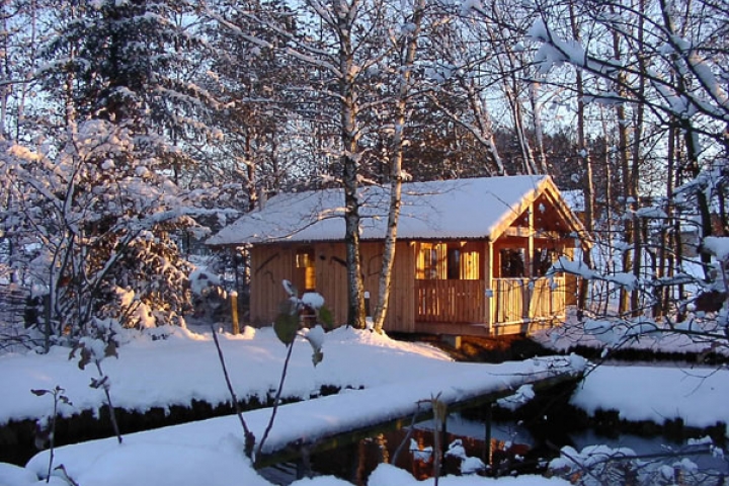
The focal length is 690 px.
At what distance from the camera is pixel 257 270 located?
20719 millimetres

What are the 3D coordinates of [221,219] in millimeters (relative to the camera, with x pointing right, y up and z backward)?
(-2522, 419, -12094)

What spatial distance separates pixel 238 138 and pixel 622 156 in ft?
53.6

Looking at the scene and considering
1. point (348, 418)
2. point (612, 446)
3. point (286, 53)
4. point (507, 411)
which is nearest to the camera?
point (348, 418)

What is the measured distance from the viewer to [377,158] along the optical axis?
17.3 m

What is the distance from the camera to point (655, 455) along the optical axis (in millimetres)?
3467

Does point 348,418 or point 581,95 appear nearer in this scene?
point 581,95

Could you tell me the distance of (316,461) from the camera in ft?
31.4

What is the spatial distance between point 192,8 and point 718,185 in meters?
13.4

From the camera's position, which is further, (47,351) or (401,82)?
(401,82)

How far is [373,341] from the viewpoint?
46.3 ft

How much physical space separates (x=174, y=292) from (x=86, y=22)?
676cm

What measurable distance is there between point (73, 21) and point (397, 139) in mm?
8215

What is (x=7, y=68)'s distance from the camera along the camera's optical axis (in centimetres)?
2303

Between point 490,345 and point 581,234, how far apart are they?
11.7m

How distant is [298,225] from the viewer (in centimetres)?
1877

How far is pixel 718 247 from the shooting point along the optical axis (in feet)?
9.78

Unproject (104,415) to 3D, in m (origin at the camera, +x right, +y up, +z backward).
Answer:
(-3.37, -2.24, -8.91)

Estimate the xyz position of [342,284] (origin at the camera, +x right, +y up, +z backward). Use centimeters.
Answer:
(-58, -110, -1845)

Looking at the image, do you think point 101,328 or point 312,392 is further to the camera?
point 312,392

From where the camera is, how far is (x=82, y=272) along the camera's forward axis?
1209 centimetres

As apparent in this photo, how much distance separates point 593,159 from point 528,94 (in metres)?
15.9

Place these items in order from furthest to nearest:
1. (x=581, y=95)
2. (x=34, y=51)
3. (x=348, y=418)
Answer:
1. (x=34, y=51)
2. (x=348, y=418)
3. (x=581, y=95)
